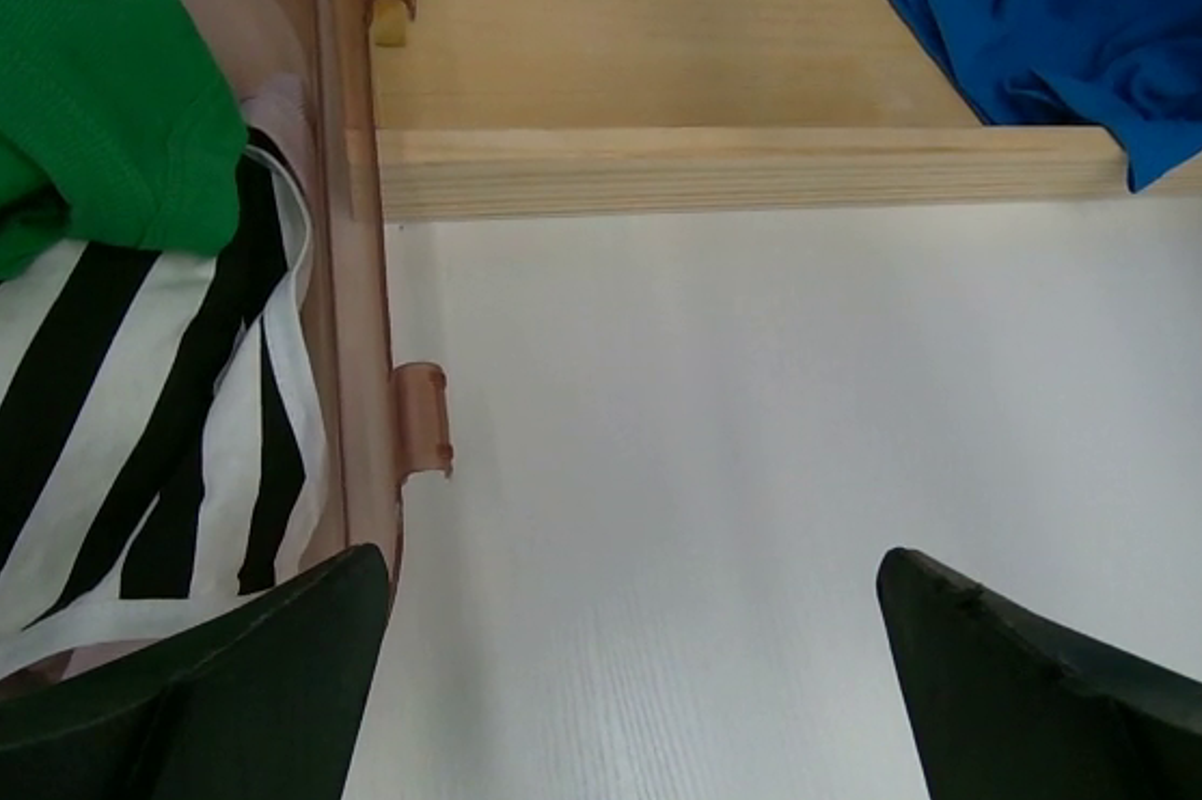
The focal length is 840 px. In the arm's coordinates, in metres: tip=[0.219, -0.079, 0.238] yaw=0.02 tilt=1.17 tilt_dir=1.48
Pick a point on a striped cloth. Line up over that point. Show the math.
Striped cloth: at (106, 453)
Going straight down, the gripper lands at: (513, 651)
Gap right in the picture: about -0.142 m
Gap up in the picture: about 0.053 m
Picture right, in the arm's axes = (cos(yaw), sin(yaw)) = (cos(0.02), sin(0.02)) = (1.000, 0.020)
Picture up, in the arm's axes = (-sin(yaw), cos(yaw)) = (-0.020, 1.000)
Move = gap right * picture right + gap up * picture up = -0.142 * (1.000, 0.020) + 0.053 * (-0.020, 1.000) = (-0.143, 0.050) m
Target = tip + move = (0.219, -0.079) + (-0.143, 0.050) = (0.076, -0.029) m
Length of the move = sqrt((-0.143)^2 + 0.050^2) = 0.151 m
Lined up already (within 0.02 m)? 0.151 >= 0.02, so no
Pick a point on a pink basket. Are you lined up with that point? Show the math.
Pink basket: at (357, 259)
Going straight down, the gripper lands at: (513, 651)
Gap right in the picture: about -0.071 m
Gap up in the picture: about 0.125 m
Picture right, in the arm's axes = (cos(yaw), sin(yaw)) = (cos(0.02), sin(0.02)) = (1.000, 0.020)
Picture up, in the arm's axes = (-sin(yaw), cos(yaw)) = (-0.020, 1.000)
Move = gap right * picture right + gap up * picture up = -0.071 * (1.000, 0.020) + 0.125 * (-0.020, 1.000) = (-0.073, 0.124) m
Target = tip + move = (0.219, -0.079) + (-0.073, 0.124) = (0.146, 0.045) m
Length of the move = sqrt((-0.073)^2 + 0.124^2) = 0.144 m
Lined up (within 0.02 m)? 0.144 >= 0.02, so no
